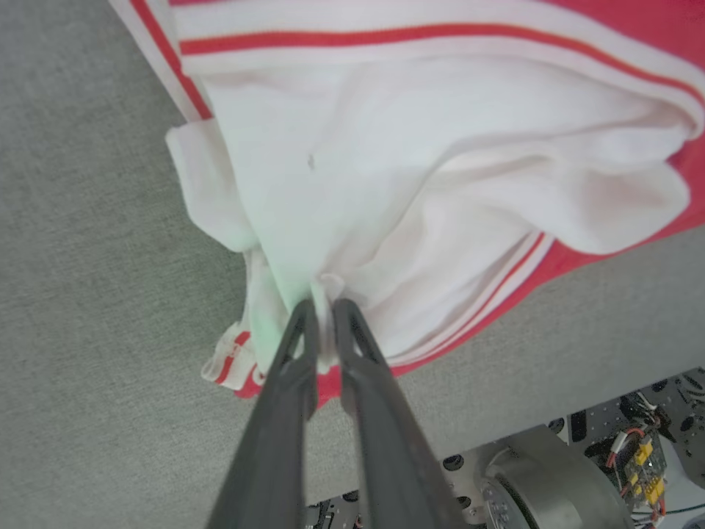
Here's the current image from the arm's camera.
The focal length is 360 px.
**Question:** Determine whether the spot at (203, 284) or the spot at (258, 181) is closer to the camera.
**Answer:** the spot at (258, 181)

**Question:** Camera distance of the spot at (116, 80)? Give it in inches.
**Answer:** about 4.2 inches

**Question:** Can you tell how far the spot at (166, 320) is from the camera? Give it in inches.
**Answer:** about 5.7 inches

